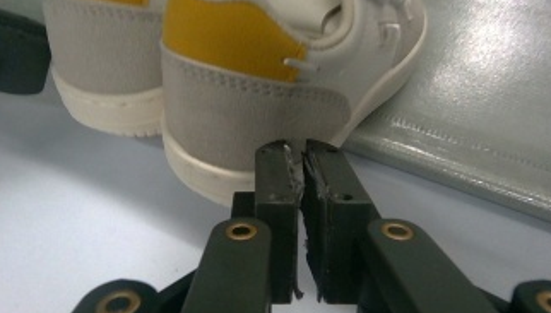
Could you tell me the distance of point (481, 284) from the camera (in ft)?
0.430

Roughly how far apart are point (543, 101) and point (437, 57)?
0.052 m

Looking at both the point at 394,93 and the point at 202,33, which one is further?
the point at 394,93

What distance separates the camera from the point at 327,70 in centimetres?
9.0

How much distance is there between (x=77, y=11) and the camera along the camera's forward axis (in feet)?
0.391

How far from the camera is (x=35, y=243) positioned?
0.142 m

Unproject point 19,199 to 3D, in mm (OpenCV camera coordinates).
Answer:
(-108, 18, 153)

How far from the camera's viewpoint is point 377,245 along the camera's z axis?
0.066 m

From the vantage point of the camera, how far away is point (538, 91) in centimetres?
18.0

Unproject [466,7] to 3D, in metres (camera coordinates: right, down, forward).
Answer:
(0.111, -0.087, 0.218)

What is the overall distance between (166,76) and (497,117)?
15.0 centimetres

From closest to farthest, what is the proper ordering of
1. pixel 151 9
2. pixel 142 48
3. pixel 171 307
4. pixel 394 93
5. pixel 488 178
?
pixel 171 307 < pixel 151 9 < pixel 142 48 < pixel 488 178 < pixel 394 93

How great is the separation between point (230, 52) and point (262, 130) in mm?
22

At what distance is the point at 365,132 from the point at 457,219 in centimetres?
5.1

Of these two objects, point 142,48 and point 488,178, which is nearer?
point 142,48

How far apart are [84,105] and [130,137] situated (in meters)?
0.036

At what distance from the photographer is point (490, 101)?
0.177 meters

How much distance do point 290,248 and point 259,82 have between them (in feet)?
0.125

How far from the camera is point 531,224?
143mm

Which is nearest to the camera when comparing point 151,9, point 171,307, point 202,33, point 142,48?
point 171,307

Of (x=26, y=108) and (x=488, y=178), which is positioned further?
(x=26, y=108)

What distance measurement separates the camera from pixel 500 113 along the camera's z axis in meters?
0.173

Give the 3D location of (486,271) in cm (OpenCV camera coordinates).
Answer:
(7.5, 4.0, 13.4)
